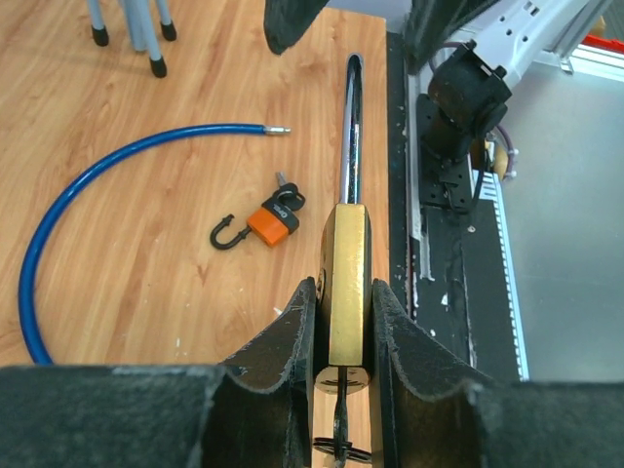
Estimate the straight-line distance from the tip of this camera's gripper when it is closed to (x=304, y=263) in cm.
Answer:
32.6

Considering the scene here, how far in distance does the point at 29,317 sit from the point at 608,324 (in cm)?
62.2

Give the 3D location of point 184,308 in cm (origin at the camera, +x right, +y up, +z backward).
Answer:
(-12.6, -7.5, -43.3)

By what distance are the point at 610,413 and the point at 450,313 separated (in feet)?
1.508

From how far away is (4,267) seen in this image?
17.06 inches

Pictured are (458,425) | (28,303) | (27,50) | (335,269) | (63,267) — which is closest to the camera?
(458,425)

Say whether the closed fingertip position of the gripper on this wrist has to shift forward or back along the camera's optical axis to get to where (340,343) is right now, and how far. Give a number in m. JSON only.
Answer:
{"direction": "back", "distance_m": 0.047}

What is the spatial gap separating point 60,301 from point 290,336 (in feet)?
1.338

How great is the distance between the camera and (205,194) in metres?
0.502

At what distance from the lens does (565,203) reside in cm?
56.5

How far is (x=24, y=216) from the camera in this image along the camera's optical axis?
1.515 feet

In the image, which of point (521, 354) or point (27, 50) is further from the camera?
point (27, 50)

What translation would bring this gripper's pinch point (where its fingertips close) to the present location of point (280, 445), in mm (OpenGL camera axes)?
(-16, -10, 92)

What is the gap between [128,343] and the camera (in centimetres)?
41.0

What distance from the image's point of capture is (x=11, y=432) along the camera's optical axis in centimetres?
3.3

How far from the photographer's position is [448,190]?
0.539m

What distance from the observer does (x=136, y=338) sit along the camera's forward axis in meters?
0.414

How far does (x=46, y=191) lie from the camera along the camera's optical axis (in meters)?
0.479

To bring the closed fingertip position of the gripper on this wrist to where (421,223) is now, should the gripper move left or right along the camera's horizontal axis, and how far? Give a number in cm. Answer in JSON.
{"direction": "right", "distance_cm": 12.6}

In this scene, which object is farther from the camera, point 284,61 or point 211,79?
point 284,61

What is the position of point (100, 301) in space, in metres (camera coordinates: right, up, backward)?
(-0.204, -0.066, -0.427)

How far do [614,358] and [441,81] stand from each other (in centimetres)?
38.1

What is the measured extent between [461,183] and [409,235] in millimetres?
111

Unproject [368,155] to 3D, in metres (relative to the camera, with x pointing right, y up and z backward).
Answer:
(0.076, 0.105, -0.563)

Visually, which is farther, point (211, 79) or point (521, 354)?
point (211, 79)

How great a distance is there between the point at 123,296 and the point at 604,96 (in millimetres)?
817

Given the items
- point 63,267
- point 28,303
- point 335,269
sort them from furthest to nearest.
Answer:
point 63,267, point 28,303, point 335,269
